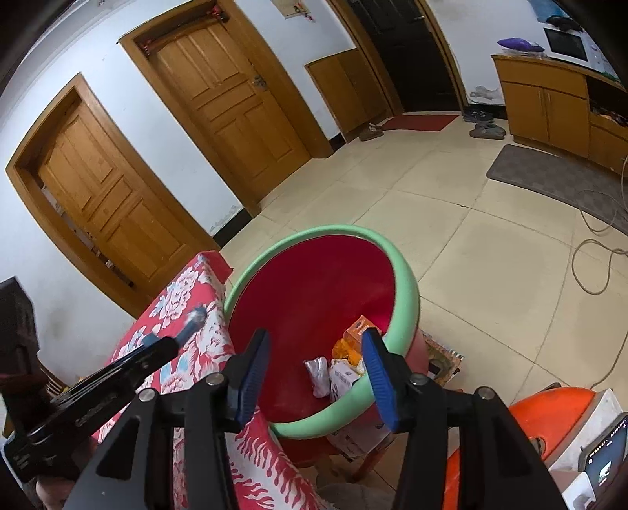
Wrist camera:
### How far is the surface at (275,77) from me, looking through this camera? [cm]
That's 152.7 cm.

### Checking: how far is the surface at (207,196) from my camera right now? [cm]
Close to 163.1 cm.

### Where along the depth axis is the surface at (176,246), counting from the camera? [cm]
Approximately 184.4 cm.

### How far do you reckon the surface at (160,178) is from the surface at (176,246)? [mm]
Roughly 659 mm.

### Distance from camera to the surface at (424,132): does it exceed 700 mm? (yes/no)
Yes

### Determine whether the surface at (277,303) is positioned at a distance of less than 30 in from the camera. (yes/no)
Yes

